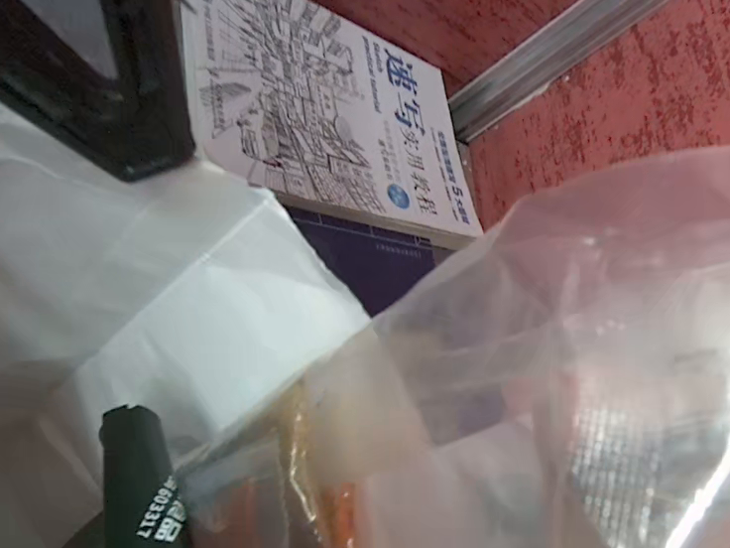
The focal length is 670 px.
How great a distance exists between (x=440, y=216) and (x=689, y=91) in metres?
0.240

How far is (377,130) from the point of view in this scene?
1.992 feet

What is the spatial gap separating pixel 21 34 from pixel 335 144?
0.433 m

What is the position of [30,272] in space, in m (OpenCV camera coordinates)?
(-0.082, 0.001, 0.201)

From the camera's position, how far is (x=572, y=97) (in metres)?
0.645

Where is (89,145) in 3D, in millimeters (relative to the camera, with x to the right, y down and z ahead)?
(-49, -22, 145)

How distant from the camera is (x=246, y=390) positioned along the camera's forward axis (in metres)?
0.189

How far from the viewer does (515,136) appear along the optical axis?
0.702m

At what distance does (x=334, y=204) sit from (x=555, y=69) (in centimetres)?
28.3

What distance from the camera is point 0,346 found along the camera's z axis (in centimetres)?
24.0

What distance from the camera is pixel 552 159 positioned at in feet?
2.134

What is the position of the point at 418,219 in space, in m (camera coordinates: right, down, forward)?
(0.050, -0.043, 0.584)

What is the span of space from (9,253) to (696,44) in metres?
0.541

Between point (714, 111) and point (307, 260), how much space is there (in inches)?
18.87

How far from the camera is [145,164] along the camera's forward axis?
15.0cm

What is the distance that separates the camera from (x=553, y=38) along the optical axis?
641 mm

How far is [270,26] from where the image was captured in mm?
573
